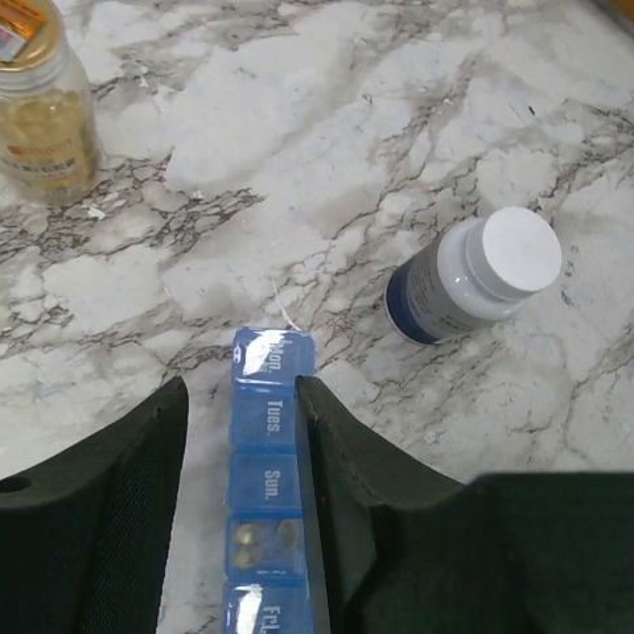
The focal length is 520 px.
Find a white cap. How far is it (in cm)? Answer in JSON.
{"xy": [513, 250], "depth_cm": 21.6}
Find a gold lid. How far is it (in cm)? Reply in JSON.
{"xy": [48, 32], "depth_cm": 18.7}
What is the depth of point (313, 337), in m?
0.280
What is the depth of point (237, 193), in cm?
29.2
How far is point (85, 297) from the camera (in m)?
0.260
